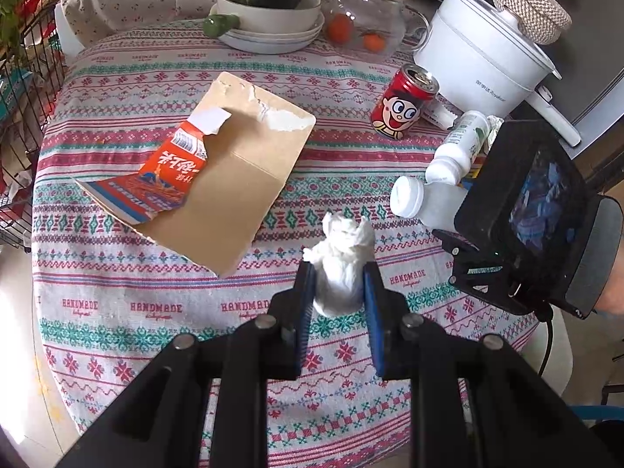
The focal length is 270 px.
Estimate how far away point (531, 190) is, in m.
0.119
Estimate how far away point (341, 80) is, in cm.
34.7
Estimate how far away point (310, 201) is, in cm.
23.9
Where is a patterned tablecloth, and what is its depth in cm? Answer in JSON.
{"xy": [131, 312], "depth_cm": 13.7}
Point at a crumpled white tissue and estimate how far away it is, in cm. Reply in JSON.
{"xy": [342, 264], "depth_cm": 11.5}
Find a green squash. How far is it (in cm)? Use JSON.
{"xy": [268, 2], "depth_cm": 26.7}
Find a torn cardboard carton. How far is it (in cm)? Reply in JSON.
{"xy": [209, 173], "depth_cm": 21.5}
